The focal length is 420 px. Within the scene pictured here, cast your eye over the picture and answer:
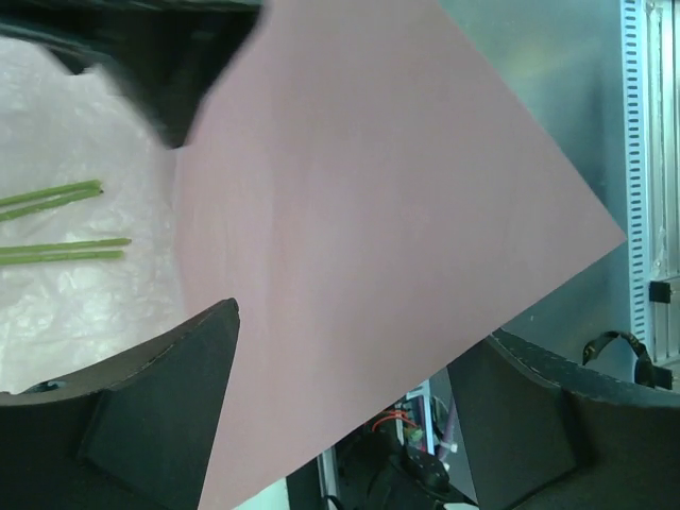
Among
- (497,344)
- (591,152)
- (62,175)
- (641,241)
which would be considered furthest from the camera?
(641,241)

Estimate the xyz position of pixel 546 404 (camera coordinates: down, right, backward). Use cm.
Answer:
(2.5, 3.5, -7.1)

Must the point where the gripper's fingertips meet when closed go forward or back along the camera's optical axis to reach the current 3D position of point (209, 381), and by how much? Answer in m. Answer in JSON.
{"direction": "back", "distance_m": 0.032}

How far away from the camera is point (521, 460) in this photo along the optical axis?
0.268 feet

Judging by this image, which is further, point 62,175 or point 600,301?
point 600,301

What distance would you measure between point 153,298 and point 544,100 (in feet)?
1.559

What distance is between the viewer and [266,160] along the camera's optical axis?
1.205ft

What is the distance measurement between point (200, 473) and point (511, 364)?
85 mm

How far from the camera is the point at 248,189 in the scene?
1.193 feet

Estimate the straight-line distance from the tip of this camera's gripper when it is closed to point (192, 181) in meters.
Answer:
0.248

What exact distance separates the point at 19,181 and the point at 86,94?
0.081 m

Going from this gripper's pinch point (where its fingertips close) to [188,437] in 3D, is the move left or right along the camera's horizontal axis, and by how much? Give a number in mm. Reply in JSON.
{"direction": "left", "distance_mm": 37}

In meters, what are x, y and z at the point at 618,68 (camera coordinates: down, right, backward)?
(-0.251, 0.358, -0.535)

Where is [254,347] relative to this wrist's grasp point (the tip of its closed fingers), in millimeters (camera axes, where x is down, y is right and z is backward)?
(61, -78, -226)

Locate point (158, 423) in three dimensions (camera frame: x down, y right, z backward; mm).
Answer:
(34, -38, -86)

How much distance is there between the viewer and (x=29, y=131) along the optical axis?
0.302 m

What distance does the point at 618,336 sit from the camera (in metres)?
0.566

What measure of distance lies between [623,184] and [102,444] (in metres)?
0.650

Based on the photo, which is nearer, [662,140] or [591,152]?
[591,152]

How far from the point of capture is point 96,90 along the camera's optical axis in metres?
0.317

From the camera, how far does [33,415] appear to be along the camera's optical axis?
5.2 cm

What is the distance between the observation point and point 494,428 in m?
0.096

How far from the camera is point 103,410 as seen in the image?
0.067m

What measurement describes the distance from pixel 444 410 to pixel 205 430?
1.308 ft

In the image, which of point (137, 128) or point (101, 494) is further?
point (137, 128)

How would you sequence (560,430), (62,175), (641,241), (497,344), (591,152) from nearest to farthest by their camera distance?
1. (560,430)
2. (497,344)
3. (62,175)
4. (591,152)
5. (641,241)
